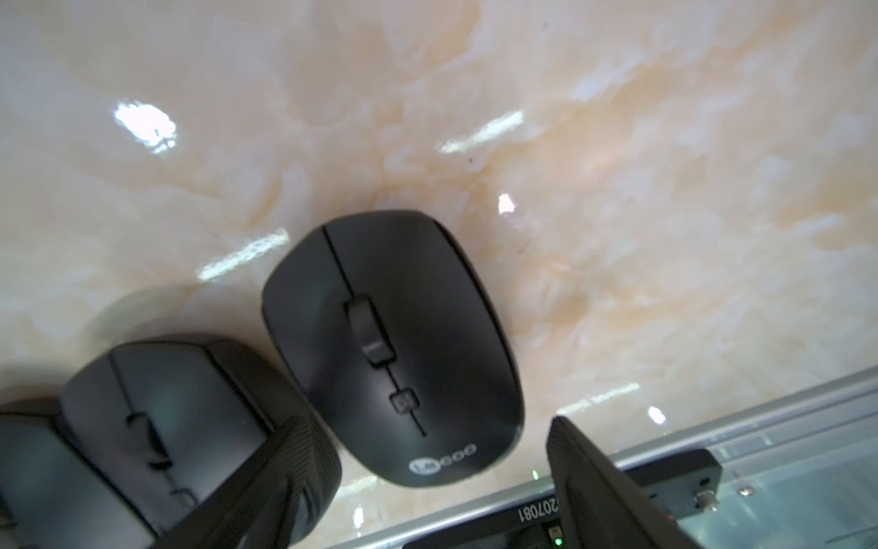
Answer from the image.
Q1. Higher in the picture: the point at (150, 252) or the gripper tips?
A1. the point at (150, 252)

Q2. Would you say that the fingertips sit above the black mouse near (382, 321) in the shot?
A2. no

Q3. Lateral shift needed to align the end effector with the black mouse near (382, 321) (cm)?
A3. 1.1 left

